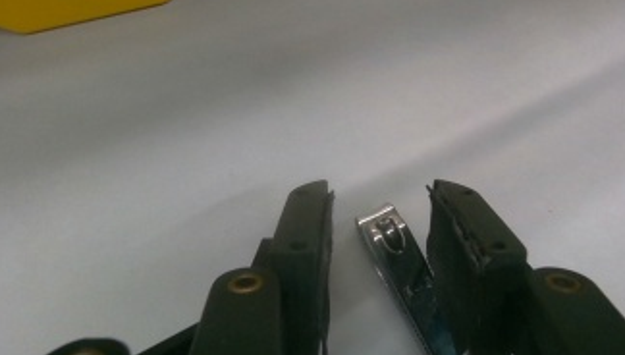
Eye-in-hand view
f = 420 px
Input: Is the small metal nail clipper located at [413, 315] at less than 24 centimetres from the camera? Return JSON.
Output: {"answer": true}
Input: what is distance between the point at [618, 323] and the small metal nail clipper located at [413, 315]
Measure in cm. Return JSON.
Output: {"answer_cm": 5.8}
Input: The point at [398, 267] vs the point at [222, 305], which is nearer the lens? Return JSON.
Output: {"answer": "point at [222, 305]"}
Input: The point at [299, 56] is how far from the point at [222, 305]? Measure in cm. Return JSON.
Output: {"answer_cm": 10.9}
